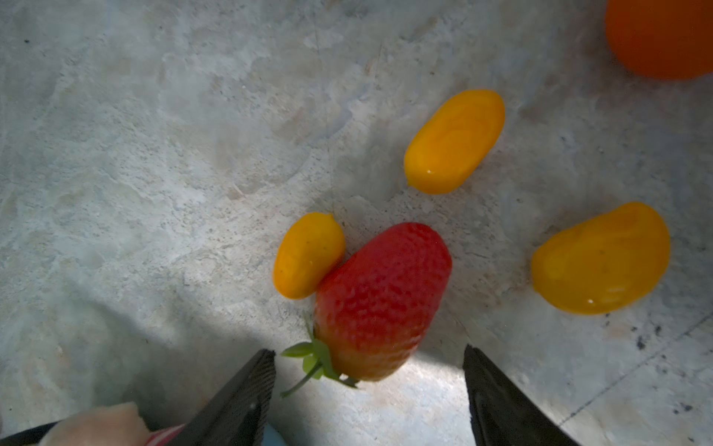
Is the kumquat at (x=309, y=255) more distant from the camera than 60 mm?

yes

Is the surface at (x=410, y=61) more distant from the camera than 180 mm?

no

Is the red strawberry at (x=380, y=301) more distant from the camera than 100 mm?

no

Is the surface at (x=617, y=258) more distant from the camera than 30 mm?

yes

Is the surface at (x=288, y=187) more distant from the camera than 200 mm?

no

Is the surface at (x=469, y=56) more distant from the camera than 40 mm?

yes

